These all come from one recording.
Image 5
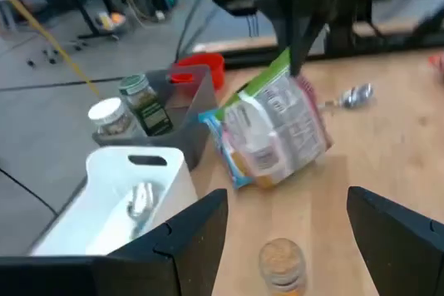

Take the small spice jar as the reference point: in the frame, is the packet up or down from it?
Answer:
Up.
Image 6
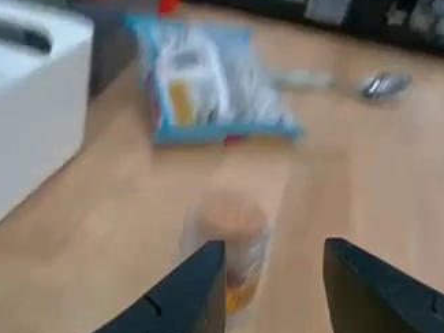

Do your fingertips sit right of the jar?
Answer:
Yes.
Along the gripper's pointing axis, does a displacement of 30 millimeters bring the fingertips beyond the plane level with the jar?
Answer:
No.
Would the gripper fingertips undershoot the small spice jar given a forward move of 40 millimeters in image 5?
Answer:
Yes.
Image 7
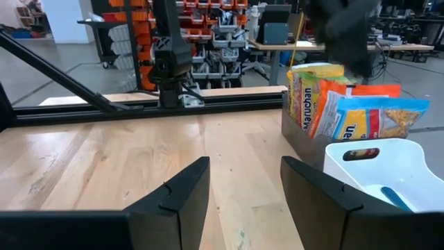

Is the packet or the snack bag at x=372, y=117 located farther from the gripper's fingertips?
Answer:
The packet.
